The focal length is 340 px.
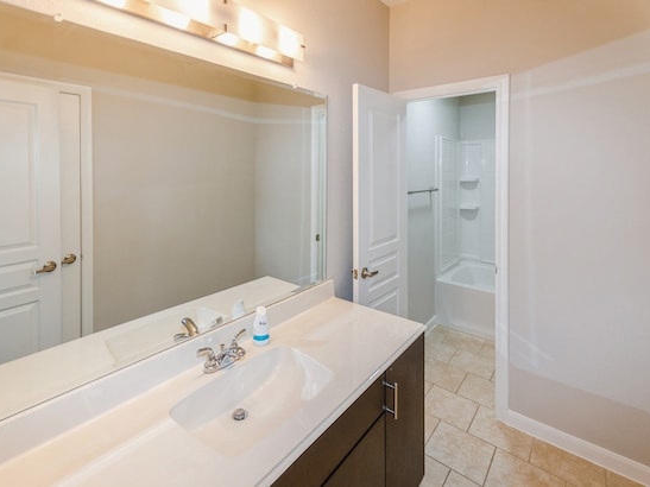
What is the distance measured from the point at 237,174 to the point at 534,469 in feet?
6.83

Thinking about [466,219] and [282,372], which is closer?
[282,372]

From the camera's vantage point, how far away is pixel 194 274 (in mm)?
1295

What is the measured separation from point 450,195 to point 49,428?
3.74m

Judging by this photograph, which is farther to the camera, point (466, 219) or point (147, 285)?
point (466, 219)

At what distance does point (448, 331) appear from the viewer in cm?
330

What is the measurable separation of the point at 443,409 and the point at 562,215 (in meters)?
1.36

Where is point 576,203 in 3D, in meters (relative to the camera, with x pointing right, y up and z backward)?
(1.29, 0.20, -1.81)

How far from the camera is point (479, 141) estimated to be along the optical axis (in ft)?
12.4

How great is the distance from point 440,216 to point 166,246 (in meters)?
2.89

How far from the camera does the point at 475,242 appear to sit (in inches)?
156

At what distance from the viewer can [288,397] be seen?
1134mm

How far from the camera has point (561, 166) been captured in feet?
6.01

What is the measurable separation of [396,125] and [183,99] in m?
1.36

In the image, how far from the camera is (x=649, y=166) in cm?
162

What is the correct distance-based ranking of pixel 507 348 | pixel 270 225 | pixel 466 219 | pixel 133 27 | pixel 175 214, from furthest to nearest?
pixel 466 219
pixel 507 348
pixel 270 225
pixel 175 214
pixel 133 27

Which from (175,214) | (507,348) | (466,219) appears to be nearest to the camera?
(175,214)

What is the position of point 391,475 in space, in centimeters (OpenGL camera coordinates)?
(25, -88, -129)

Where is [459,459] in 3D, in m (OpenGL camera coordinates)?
(0.71, -1.14, -1.82)

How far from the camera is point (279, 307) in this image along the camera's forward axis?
59.7 inches

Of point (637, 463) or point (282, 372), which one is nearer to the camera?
point (282, 372)

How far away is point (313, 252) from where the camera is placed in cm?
186

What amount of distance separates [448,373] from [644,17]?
2.31 metres
